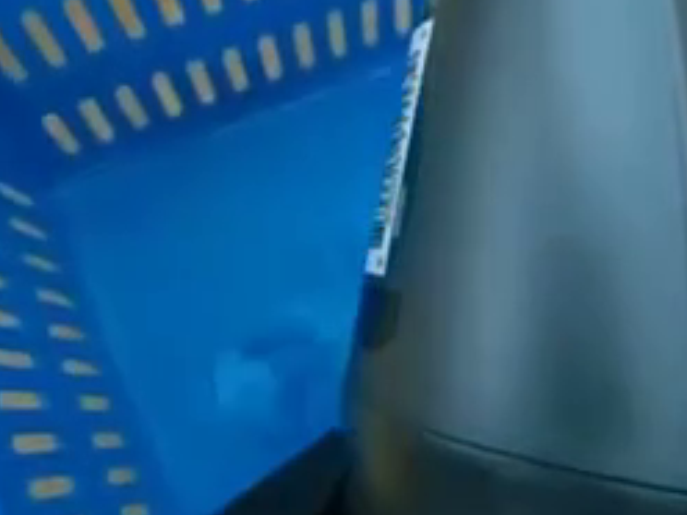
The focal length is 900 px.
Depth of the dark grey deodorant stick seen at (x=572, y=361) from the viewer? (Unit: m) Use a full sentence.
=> The range from the camera to the dark grey deodorant stick seen at (x=572, y=361) is 0.065m.
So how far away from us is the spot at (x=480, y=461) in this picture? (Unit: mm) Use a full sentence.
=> The distance between the lens and the spot at (x=480, y=461) is 66mm.
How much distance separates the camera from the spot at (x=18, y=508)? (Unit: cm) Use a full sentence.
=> The spot at (x=18, y=508) appears at a camera distance of 13.0cm.
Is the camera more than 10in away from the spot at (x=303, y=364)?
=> no
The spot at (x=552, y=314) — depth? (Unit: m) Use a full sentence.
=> Relative to the camera, the spot at (x=552, y=314) sits at a depth of 0.066m.
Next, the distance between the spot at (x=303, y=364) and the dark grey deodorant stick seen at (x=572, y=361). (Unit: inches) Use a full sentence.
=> As the crow flies, the spot at (x=303, y=364) to the dark grey deodorant stick seen at (x=572, y=361) is 4.8in.
